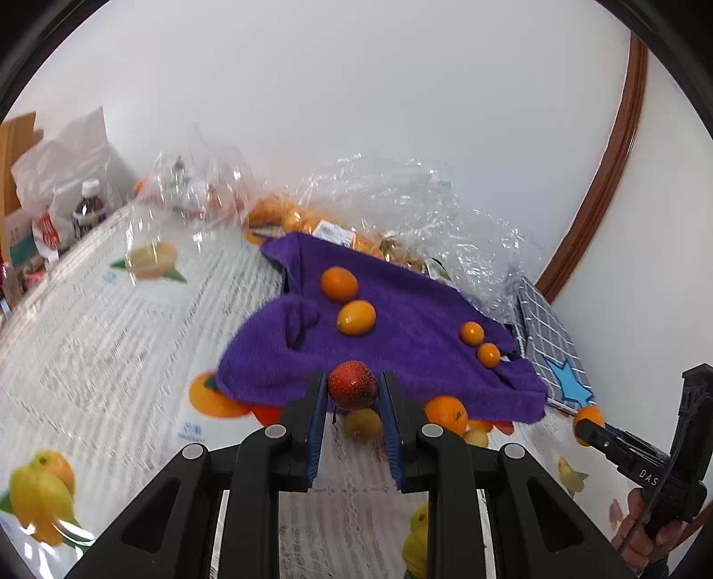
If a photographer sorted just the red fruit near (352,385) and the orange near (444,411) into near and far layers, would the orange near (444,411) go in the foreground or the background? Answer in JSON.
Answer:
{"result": "the background"}
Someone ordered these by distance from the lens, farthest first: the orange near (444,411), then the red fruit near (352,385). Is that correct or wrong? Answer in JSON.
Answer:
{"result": "correct"}
